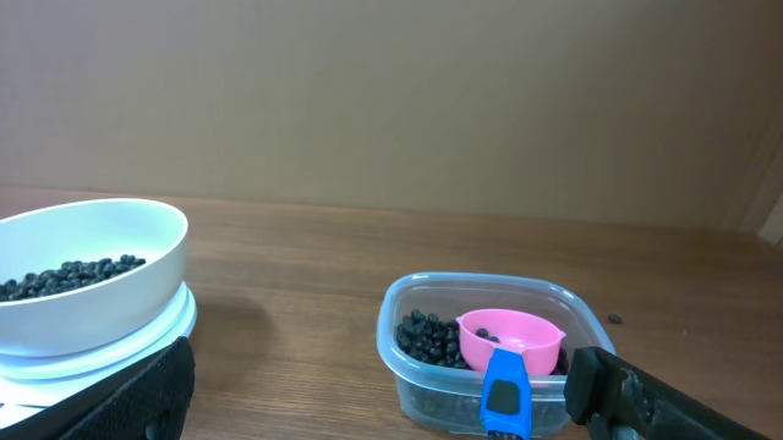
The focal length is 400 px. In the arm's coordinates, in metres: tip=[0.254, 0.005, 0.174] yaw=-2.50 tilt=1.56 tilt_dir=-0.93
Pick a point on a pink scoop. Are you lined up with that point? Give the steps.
Pink scoop: pixel (529, 335)
Where the gripper would land if it went straight down: below the picture
Error right in the picture ≈ 0.120 m
Error up in the picture ≈ 0.179 m
Picture right, in the arm's axes = (cos(yaw), sin(yaw)) = (cos(-2.50), sin(-2.50)) = (-0.801, -0.598)
Picture up, in the arm's axes = (-sin(yaw), cos(yaw)) = (0.598, -0.801)
Move = error right × picture right + error up × picture up = 0.120 × (-0.801, -0.598) + 0.179 × (0.598, -0.801) = (0.011, -0.215) m
Target = tip + move = (0.254, 0.005) + (0.011, -0.215) = (0.265, -0.210) m
Length of the move = √(0.011² + (-0.215)²) = 0.215 m
Lined up (within 0.02 m)? 0.215 ≥ 0.02, so no
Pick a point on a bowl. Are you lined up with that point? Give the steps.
Bowl: pixel (58, 324)
Where the gripper would land if it went straight down: below the picture
Error right in the picture ≈ -0.209 m
Error up in the picture ≈ 0.129 m
Picture right, in the arm's axes = (cos(yaw), sin(yaw)) = (cos(-2.50), sin(-2.50)) = (-0.801, -0.598)
Picture up, in the arm's axes = (-sin(yaw), cos(yaw)) = (0.598, -0.801)
Move = error right × picture right + error up × picture up = -0.209 × (-0.801, -0.598) + 0.129 × (0.598, -0.801) = (0.245, 0.022) m
Target = tip + move = (0.254, 0.005) + (0.245, 0.022) = (0.499, 0.027) m
Length of the move = √(0.245² + 0.022²) = 0.246 m
Lined up (within 0.02 m)? 0.246 ≥ 0.02, so no
